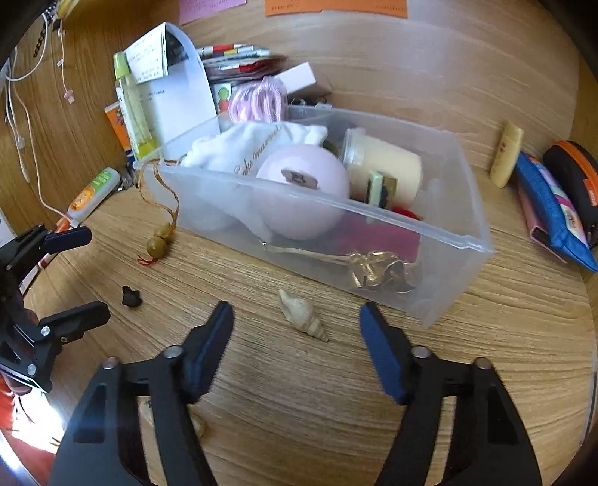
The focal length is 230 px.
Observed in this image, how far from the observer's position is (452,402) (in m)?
0.091

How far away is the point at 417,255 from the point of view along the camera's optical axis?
0.094 metres

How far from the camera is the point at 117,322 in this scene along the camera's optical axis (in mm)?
139

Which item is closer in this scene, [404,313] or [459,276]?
[459,276]

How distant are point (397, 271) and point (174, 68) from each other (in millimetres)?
339

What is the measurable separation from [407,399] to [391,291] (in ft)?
0.248

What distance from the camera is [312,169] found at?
0.416 feet

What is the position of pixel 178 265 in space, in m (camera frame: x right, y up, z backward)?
(-0.097, -0.014, -0.176)

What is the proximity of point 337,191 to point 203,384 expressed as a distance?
0.381 feet

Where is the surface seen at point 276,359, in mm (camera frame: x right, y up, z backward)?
(-11, -65, -124)

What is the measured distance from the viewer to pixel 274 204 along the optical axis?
4.61 inches

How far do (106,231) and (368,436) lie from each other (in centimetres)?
32.9

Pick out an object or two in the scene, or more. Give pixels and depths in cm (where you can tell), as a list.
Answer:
- blue pouch [553, 209]
- small cream tube [506, 155]
- clear plastic bin [452, 239]
- seashell [302, 314]: 12.8 cm
- pink ball [303, 187]
- cord [159, 243]

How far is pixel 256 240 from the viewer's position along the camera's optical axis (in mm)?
157

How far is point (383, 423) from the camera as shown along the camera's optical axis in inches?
3.61

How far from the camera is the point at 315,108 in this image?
0.209 m

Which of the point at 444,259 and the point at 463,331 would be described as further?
the point at 463,331

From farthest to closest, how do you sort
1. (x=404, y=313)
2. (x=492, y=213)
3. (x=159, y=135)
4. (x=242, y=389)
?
(x=159, y=135)
(x=492, y=213)
(x=404, y=313)
(x=242, y=389)
